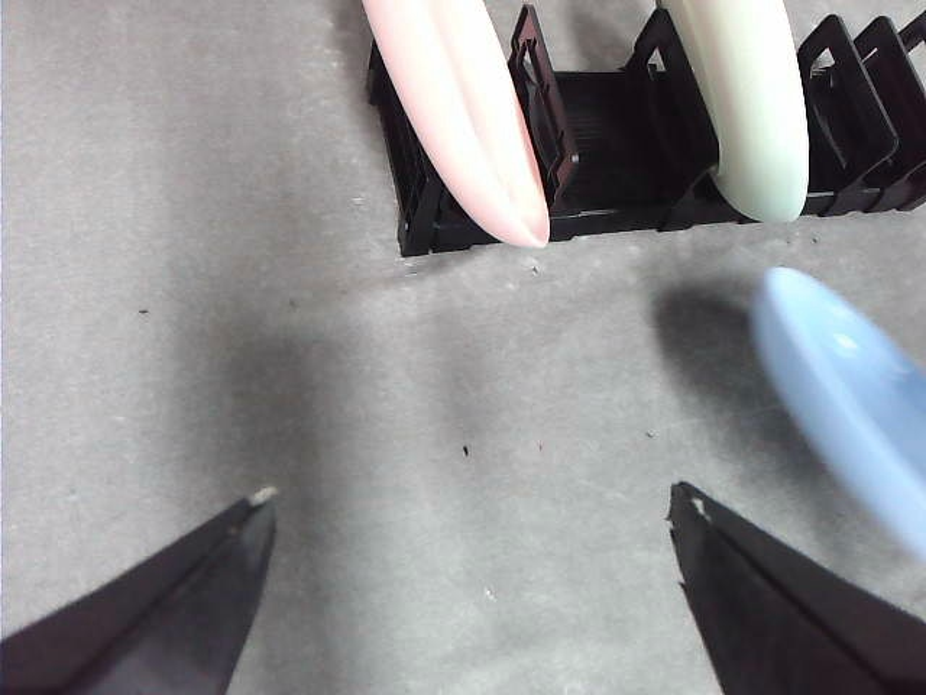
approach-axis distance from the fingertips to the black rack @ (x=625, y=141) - 34.9 cm
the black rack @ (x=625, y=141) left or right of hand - right
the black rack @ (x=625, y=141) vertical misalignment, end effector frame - up: 4.7 cm
